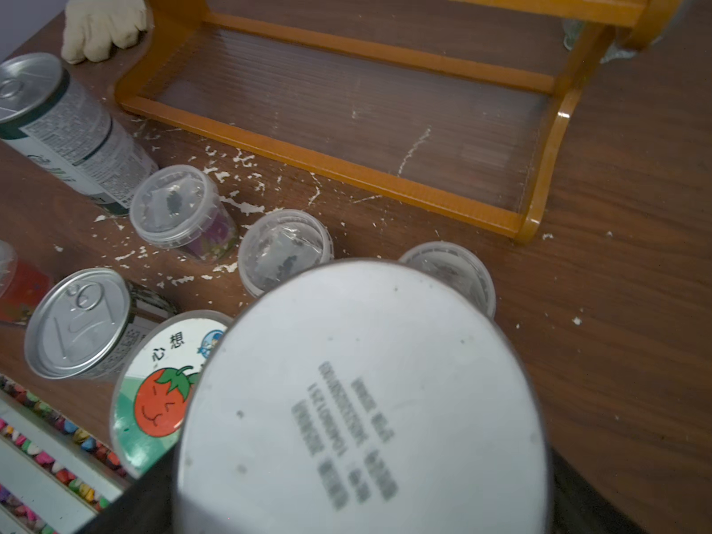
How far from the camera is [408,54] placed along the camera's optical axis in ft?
1.237

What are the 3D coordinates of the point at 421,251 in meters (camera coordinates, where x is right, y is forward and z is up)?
(0.046, 0.210, 0.011)

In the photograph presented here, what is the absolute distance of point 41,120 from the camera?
228mm

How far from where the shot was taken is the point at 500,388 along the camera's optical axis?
67 mm

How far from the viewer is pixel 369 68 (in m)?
0.379

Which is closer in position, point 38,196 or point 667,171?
point 667,171

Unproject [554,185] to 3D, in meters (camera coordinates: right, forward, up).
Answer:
(0.196, 0.293, 0.075)

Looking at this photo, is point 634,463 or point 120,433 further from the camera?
point 634,463

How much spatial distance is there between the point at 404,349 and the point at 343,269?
0.025m

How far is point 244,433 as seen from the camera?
65mm

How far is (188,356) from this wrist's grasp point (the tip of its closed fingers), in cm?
12.3

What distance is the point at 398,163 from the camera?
0.316 meters

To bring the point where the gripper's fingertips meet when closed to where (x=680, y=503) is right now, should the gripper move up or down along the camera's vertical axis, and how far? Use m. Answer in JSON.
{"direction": "down", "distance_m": 0.094}

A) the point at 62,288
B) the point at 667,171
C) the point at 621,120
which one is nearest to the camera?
the point at 62,288

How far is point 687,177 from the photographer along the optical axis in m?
0.284

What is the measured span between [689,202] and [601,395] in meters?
0.199

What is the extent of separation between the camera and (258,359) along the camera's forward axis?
0.235 feet

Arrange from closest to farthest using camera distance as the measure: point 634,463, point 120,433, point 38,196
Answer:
point 120,433 < point 634,463 < point 38,196

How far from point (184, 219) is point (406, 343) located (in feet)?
0.759

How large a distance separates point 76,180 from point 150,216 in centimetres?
10.2

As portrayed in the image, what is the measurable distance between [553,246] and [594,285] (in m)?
0.043

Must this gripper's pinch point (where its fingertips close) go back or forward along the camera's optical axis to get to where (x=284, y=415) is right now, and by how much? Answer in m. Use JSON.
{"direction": "back", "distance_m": 0.030}

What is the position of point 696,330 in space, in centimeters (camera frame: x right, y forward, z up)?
(26.6, 23.4, -4.7)

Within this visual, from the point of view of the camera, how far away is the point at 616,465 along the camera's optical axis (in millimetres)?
207

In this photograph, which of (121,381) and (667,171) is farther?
(667,171)

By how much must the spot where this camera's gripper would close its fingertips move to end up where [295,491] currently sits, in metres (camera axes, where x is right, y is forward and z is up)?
(-0.013, -0.035, 0.007)

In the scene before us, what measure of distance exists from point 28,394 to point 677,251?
1.894 feet
